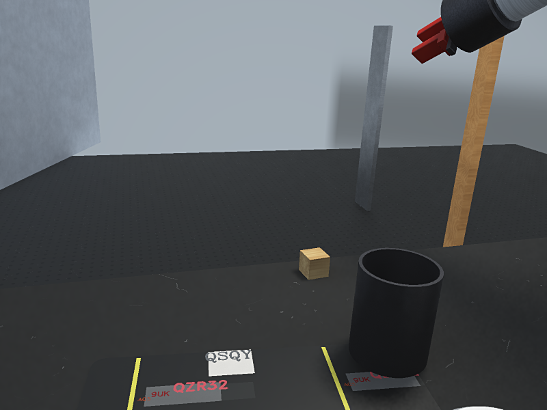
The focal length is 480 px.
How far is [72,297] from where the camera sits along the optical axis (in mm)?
518

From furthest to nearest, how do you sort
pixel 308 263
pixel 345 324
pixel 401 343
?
pixel 308 263
pixel 345 324
pixel 401 343

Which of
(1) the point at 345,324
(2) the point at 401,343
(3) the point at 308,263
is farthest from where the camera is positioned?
(3) the point at 308,263

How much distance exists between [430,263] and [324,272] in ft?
0.563

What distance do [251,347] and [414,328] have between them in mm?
151

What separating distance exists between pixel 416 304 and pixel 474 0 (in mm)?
328

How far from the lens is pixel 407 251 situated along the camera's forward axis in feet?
1.474

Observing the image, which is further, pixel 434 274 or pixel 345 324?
pixel 345 324

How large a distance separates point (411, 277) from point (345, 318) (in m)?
0.090

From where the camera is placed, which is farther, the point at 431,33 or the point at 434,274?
the point at 431,33

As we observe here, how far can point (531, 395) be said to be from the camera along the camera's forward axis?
1.333 ft

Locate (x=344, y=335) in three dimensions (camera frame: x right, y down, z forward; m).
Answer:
(0.071, 0.130, 0.475)

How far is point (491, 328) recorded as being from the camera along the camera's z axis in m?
0.498

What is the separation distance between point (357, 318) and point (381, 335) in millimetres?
27

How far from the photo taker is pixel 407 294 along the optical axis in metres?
0.389

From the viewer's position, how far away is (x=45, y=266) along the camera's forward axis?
2.494 m

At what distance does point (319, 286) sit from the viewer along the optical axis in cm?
56.4

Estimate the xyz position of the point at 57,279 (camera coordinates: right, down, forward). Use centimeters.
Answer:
(-108.0, 37.0, 237.4)

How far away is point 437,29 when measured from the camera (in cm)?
58.0

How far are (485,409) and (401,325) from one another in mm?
180

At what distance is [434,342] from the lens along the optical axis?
47.1 centimetres

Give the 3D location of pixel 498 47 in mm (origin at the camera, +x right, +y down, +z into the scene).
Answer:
(711, -499, 1507)
